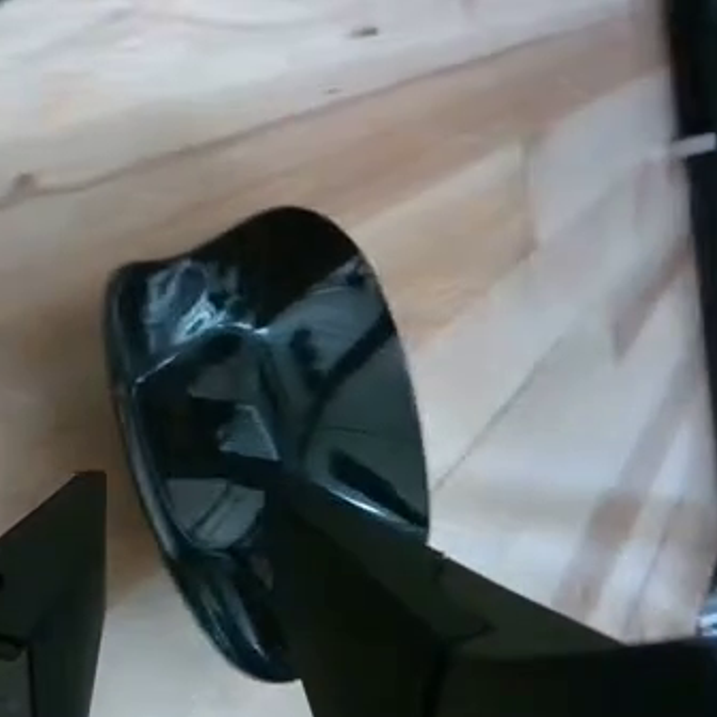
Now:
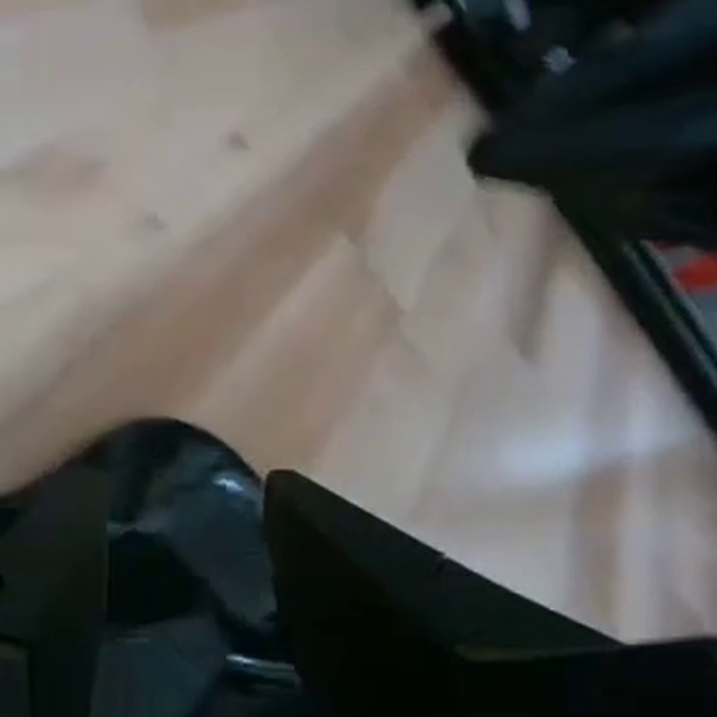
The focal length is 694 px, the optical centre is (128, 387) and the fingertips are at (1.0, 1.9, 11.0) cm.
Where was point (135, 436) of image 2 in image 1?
[294, 222]
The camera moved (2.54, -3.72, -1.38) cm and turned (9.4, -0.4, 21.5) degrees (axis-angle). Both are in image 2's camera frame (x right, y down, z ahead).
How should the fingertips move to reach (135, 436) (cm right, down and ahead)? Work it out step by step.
In image 1: (294, 222)
Lens distortion: small
Without the rotation = (294, 222) rotated by (-9.4, 0.4, -21.5) degrees = (245, 288)
Shift in y = 288 − 436 = -148 px
Pixels from centre = 288 − 387 = -99 px
Depth = (focal length × move down − pixels from centre × move ahead) / shift = (694 × (-3.72) − (-99) × (-1.38)) / (-148) = (-2581.68 − 136.62) / (-148) = -2718.3 / (-148) = 18.4 cm
Right of the camera = (x − centre x) × depth / focal length = (135 − 128) × 18.4 / 694 = 0.2 cm
Down from the camera = (y − centre y) × depth / focal length = (436 − 387) × 18.4 / 694 = 1.3 cm
Offset = (right, down, depth) − fingertips = (0.2, 1.3, 18.4) − (1.0, 1.9, 11.0) = (-0.8, -0.6, 7.4) cm
Would the fingertips close on that exact spot? no
